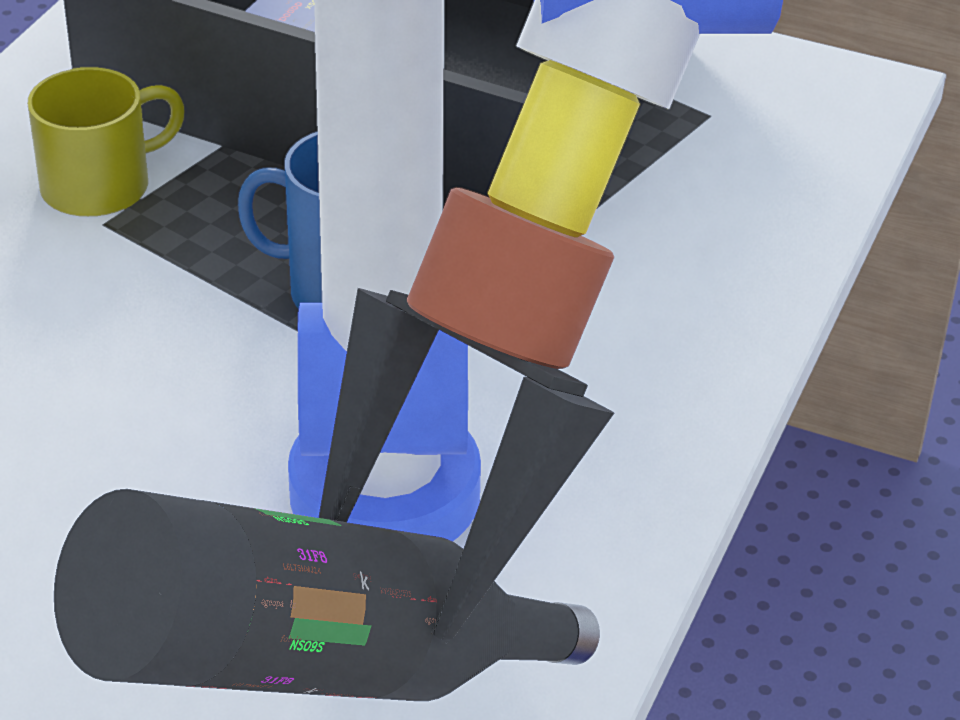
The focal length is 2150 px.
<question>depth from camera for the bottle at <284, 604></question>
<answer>about 0.87 m</answer>
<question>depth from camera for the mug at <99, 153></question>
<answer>about 1.55 m</answer>
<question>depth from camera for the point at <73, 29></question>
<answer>about 1.66 m</answer>
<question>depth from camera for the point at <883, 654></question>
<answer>about 2.17 m</answer>
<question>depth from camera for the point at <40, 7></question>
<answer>about 3.06 m</answer>
